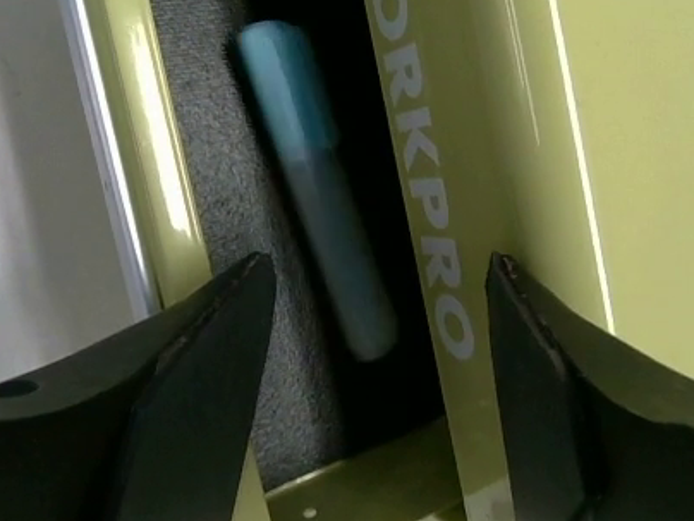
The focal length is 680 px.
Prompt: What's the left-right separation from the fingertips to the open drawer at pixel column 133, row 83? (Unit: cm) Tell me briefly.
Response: Probably 5.9 cm to the left.

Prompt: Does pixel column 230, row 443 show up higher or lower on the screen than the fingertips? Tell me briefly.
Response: Pixel column 230, row 443 is lower in the photo.

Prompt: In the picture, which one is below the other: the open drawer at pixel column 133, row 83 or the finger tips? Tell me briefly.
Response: The finger tips appear below the open drawer at pixel column 133, row 83 in the picture.

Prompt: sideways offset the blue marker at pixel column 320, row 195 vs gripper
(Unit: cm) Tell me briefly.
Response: 2.3 cm to the left or so.

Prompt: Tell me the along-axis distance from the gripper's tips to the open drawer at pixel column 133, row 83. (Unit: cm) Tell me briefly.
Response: Approximately 3.9 cm.

